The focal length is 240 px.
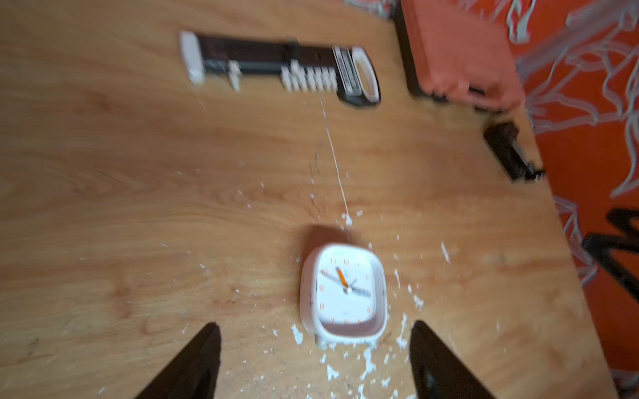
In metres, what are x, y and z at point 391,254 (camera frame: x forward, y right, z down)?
(0.331, 0.096, 0.070)

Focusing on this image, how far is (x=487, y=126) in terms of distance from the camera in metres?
0.500

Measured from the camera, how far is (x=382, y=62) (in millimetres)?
419

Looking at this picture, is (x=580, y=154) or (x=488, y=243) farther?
(x=580, y=154)

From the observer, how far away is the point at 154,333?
0.212 m

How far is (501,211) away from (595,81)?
39.1 centimetres

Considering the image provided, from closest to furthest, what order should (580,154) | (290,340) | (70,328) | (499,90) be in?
(70,328) < (290,340) < (499,90) < (580,154)

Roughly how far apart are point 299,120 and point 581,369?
24.49 inches

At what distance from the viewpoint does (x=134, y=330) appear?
0.207 meters

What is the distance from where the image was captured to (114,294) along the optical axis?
0.678 feet

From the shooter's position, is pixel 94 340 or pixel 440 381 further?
pixel 94 340

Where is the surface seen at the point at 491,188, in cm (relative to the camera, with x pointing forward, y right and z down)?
(45.5, 31.5, -1.9)

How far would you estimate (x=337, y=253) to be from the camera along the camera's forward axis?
0.856ft

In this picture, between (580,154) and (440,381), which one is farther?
(580,154)

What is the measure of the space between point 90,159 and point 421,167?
0.415m

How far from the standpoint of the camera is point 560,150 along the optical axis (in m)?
0.595

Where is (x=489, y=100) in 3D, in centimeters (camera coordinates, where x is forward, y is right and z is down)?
(45.2, 31.2, -17.0)

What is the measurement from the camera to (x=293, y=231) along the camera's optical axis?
0.284 metres

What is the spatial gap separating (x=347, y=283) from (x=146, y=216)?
0.207 metres

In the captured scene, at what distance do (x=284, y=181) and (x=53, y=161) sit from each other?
209 mm

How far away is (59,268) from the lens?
7.74 inches

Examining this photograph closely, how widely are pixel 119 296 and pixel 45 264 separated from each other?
59 millimetres

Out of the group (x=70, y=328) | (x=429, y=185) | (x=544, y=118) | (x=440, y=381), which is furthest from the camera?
(x=544, y=118)
